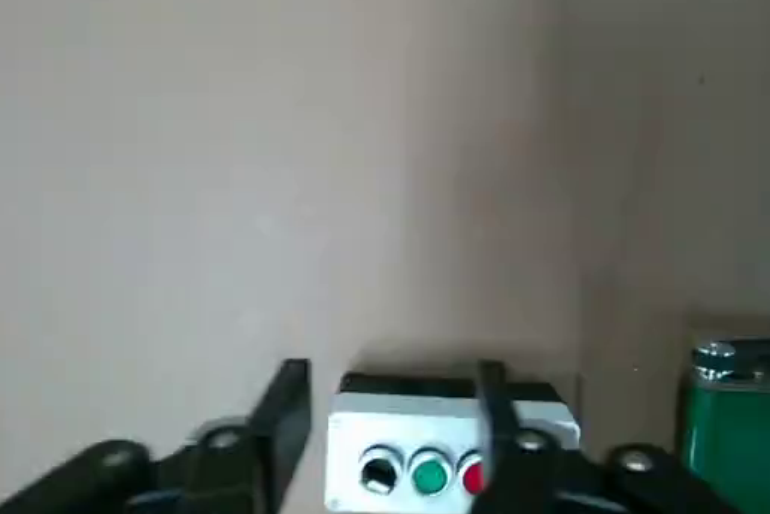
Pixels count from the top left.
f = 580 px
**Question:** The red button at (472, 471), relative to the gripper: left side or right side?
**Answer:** Right

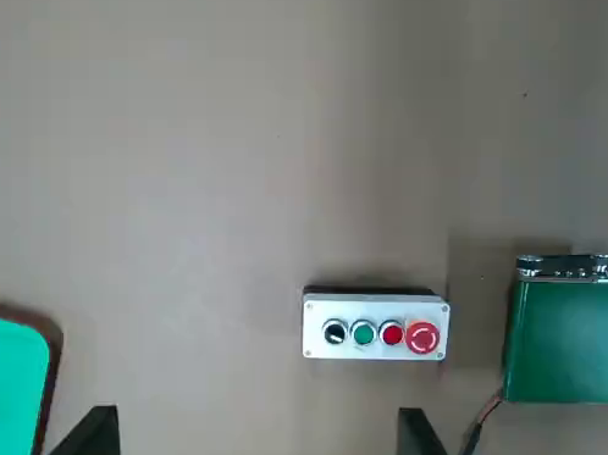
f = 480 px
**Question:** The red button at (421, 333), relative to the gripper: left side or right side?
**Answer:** Right

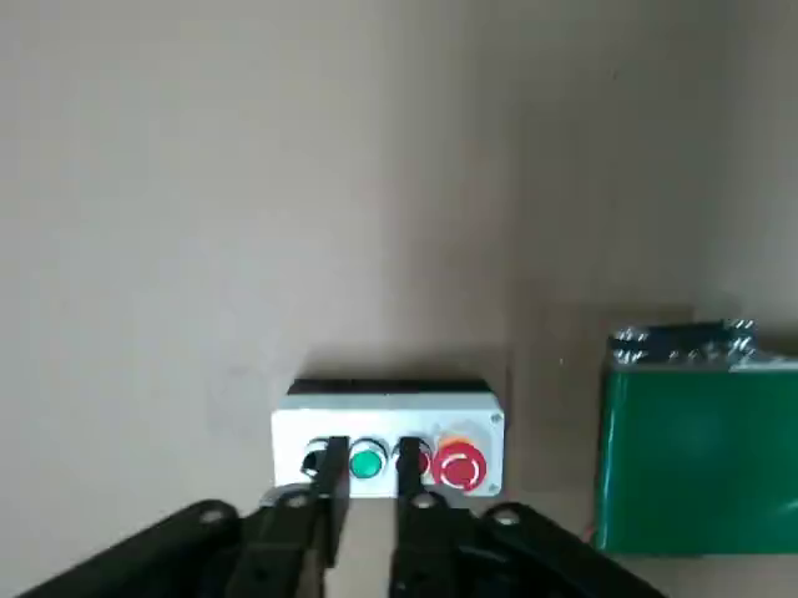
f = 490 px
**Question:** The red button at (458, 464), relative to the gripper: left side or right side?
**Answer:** Right

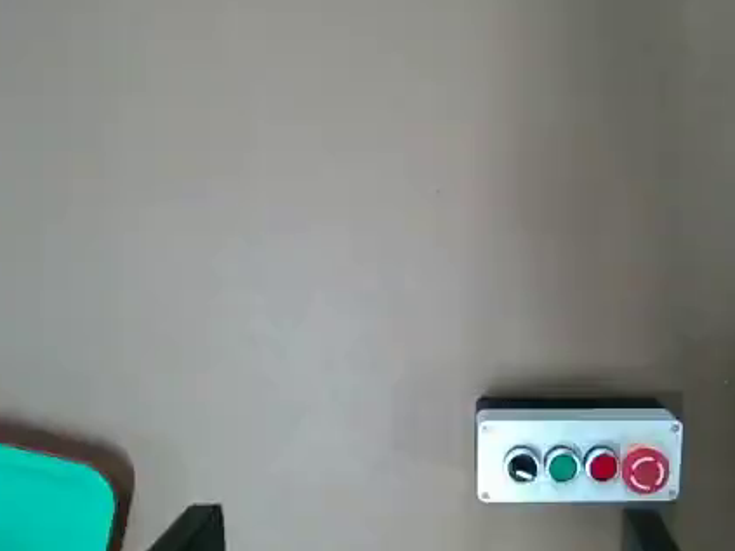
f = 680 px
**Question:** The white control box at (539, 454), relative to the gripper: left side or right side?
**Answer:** Right

